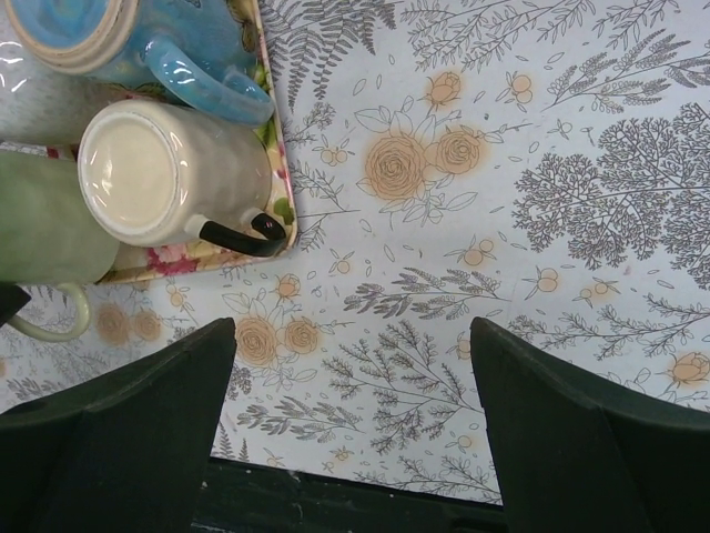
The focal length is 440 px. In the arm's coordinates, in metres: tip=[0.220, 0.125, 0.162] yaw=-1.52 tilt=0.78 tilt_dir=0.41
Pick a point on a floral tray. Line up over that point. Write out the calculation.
Floral tray: pixel (283, 189)
Going straight down, the gripper lands at: (428, 266)
Offset right in the picture ≈ -0.104 m
Offset up in the picture ≈ 0.051 m
Picture right, in the arm's axes = (cos(yaw), sin(yaw)) = (cos(-1.52), sin(-1.52)) = (0.051, -0.999)
Picture up, in the arm's axes = (-sin(yaw), cos(yaw)) = (0.999, 0.051)
Move = offset right * picture right + offset up * picture up = -0.104 * (0.051, -0.999) + 0.051 * (0.999, 0.051) = (0.046, 0.106) m
New position = tip + move = (0.220, 0.125) + (0.046, 0.106) = (0.266, 0.231) m
Length of the move = sqrt(0.046^2 + 0.106^2) = 0.116 m
Lined up before moving (within 0.02 m)? 0.116 >= 0.02, so no
